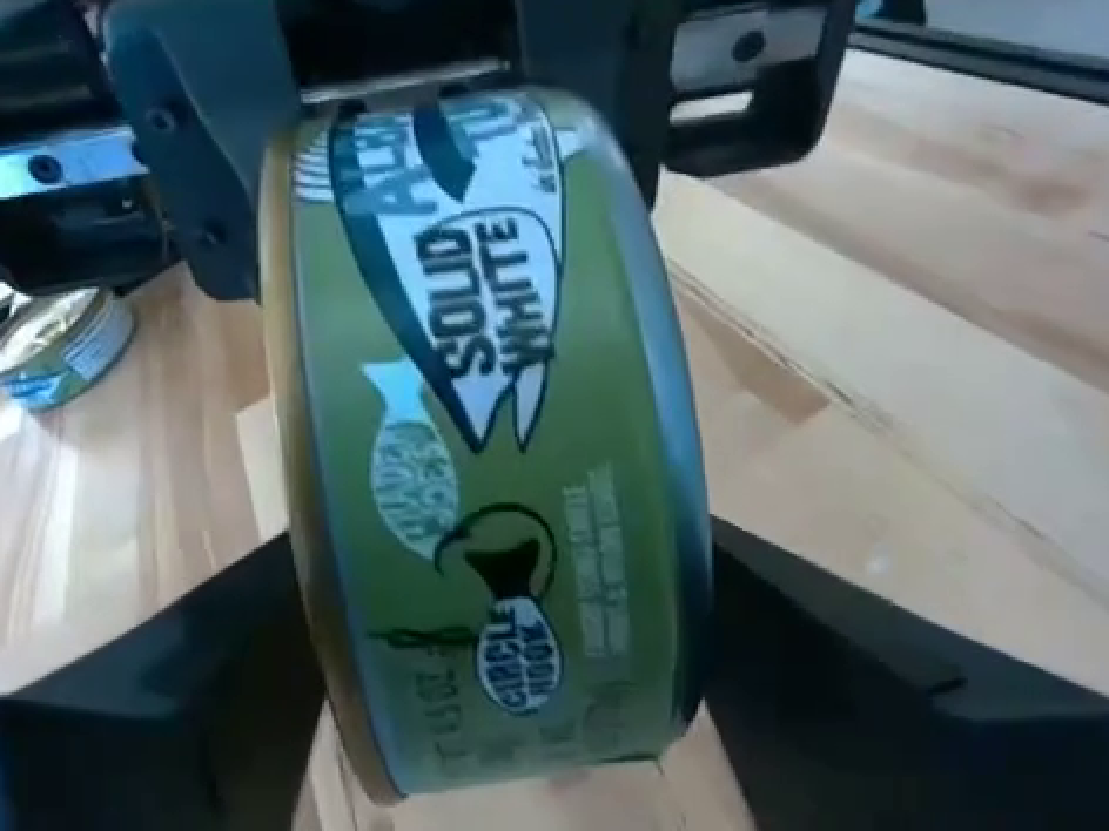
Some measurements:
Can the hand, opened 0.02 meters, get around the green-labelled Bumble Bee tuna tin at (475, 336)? No.
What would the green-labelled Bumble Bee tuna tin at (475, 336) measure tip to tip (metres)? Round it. 0.08
